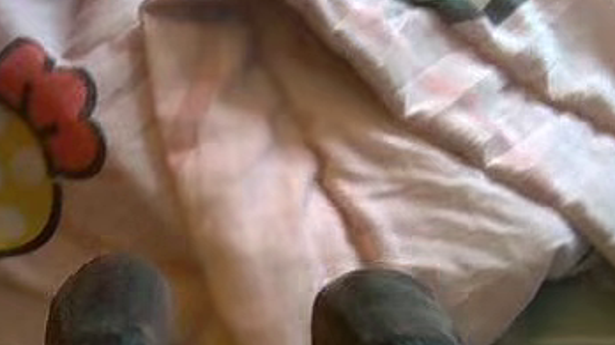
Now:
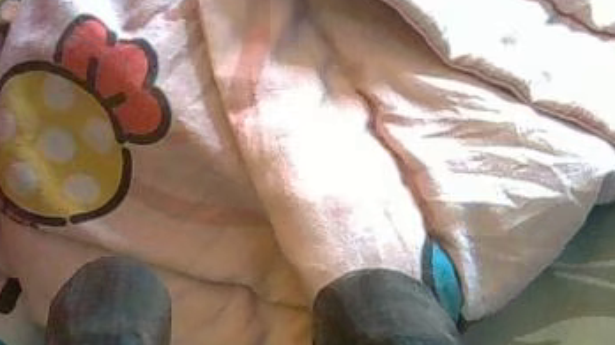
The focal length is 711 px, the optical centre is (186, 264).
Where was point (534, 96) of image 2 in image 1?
[488, 160]
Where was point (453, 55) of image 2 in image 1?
[408, 111]
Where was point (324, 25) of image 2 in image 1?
[275, 71]
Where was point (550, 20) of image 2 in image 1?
[505, 87]
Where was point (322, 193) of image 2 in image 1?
[263, 246]
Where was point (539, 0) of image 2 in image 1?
[495, 67]
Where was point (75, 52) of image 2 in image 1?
[9, 75]
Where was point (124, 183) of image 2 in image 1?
[52, 220]
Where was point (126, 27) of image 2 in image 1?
[66, 54]
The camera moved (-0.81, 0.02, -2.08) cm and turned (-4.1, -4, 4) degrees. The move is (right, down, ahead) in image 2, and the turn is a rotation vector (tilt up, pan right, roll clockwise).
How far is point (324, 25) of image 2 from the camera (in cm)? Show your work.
In image 1: (275, 71)
Lens distortion: small
Without the rotation = (275, 71) rotated by (4.1, 4, -4) degrees = (313, 5)
Disparity in y = 5 − 25 = -20 px
Pixels from centre = 5 − 264 = -259 px
Depth = (focal length × move down − pixels from centre × move ahead) / disparity = (711 × 0.02 − (-259) × (-2.08)) / (-20) = (14.22 − 538.72) / (-20) = -524.5 / (-20) = 26.2 cm
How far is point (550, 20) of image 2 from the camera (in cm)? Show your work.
In image 1: (505, 87)
Lens distortion: small
Without the rotation = (505, 87) rotated by (4.1, 4, -4) degrees = (559, 0)
Disparity in y = 0 − 20 = -20 px
Pixels from centre = 0 − 264 = -264 px
Depth = (focal length × move down − pixels from centre × move ahead) / disparity = (711 × 0.02 − (-264) × (-2.08)) / (-20) = (14.22 − 549.12) / (-20) = -534.9 / (-20) = 26.7 cm
